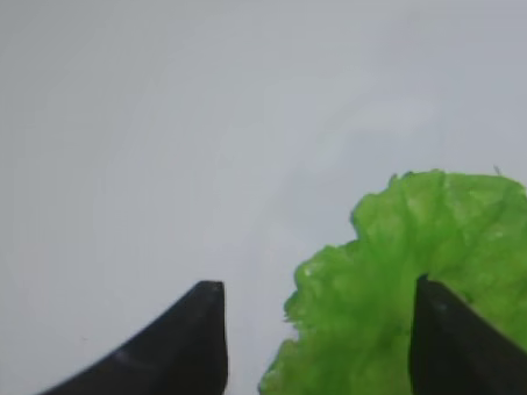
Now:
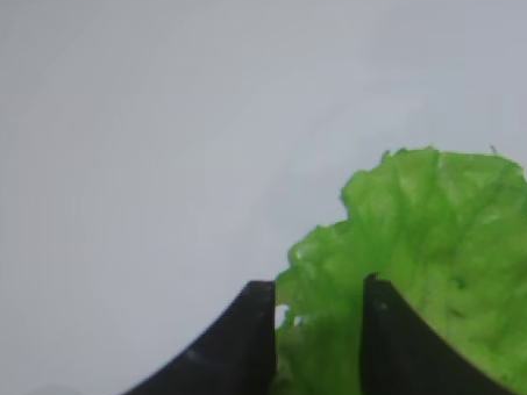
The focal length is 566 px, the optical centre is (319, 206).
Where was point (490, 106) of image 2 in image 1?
[493, 123]
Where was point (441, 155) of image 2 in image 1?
[447, 176]
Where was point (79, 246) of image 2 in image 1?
[95, 258]
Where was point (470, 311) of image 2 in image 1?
hidden
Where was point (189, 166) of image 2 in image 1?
[200, 180]
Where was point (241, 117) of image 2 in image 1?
[251, 133]
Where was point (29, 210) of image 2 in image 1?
[46, 222]
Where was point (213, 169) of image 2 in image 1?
[224, 182]
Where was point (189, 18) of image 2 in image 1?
[200, 35]
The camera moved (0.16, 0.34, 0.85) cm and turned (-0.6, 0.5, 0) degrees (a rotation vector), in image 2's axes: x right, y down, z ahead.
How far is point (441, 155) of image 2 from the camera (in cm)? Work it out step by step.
Match in image 1: (447, 176)
Lens distortion: small
With the camera's turn undone = (447, 176) rotated by (0.6, -0.5, 0) degrees = (442, 170)
Parallax in y = 170 - 155 = 15 px
Pixels from centre = 170 - 206 = -36 px
Depth = (focal length * move down - pixels from centre * move ahead) / parallax = (566 * 0.34 - (-36) * 0.85) / 15 = (192.44 - (-30.6)) / 15 = 223.04 / 15 = 14.9 cm
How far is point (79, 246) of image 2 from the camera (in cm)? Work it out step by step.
Match in image 1: (95, 258)
Lens distortion: small
With the camera's turn undone = (95, 258) rotated by (0.6, -0.5, 0) degrees = (89, 252)
Parallax in x = 89 - 79 = 10 px
Pixels from centre = 89 - 319 = -230 px
Depth = (focal length * move right - pixels from centre * move ahead) / parallax = (566 * 0.16 - (-230) * 0.85) / 10 = (90.56 - (-195.5)) / 10 = 286.06 / 10 = 28.6 cm
